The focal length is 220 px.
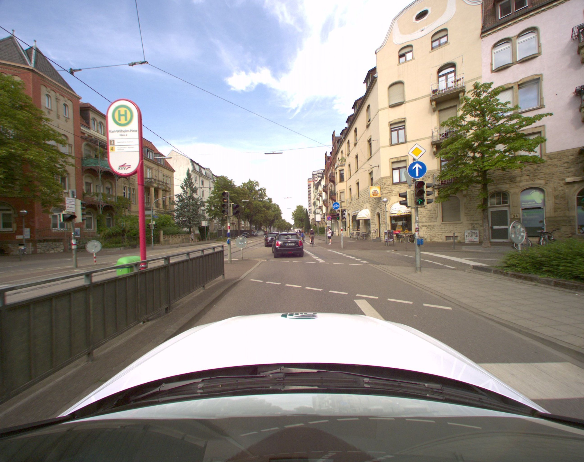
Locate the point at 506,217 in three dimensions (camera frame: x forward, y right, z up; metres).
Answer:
(15.44, 14.86, 0.87)

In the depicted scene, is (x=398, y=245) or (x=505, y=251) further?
(x=398, y=245)

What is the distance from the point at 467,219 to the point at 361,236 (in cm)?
990

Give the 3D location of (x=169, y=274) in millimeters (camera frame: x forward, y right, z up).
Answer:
(3855, -2241, -773)

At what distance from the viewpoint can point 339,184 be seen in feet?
113

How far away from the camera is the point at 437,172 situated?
17.7 meters

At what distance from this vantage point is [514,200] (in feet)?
49.1

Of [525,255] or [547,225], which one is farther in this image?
[547,225]

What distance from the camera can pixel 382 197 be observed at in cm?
1992

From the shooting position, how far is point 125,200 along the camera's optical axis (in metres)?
28.1

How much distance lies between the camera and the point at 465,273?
22.7 ft

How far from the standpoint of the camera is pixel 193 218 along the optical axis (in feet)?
124

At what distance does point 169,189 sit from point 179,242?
18337mm

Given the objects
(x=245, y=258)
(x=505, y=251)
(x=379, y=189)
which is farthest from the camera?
(x=379, y=189)

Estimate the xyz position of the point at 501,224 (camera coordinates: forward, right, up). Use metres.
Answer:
(15.60, 14.67, 0.40)

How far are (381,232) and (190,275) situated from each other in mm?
18629

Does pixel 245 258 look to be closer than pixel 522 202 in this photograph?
Yes

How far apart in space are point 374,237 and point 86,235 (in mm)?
32169

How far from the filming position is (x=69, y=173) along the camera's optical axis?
76.1ft

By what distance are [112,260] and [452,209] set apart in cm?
2469

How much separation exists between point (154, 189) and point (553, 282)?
1748 inches

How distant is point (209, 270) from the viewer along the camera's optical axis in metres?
5.56

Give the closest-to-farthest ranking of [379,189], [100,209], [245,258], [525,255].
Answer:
[525,255] < [245,258] < [379,189] < [100,209]
